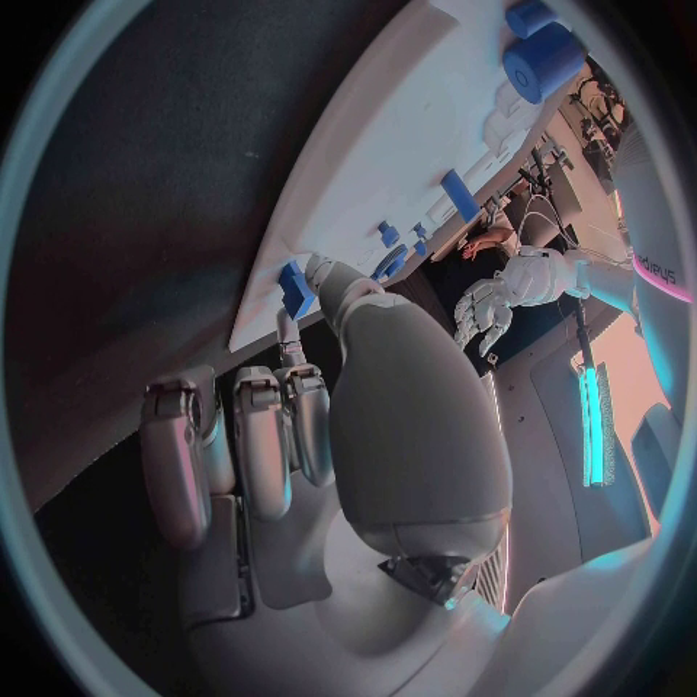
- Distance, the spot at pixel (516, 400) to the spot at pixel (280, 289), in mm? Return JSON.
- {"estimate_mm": 2485}
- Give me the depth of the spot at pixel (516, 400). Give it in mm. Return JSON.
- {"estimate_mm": 1614}
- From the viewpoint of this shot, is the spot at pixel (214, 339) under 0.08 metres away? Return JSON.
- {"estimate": false}
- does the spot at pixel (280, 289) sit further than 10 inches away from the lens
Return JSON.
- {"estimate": false}
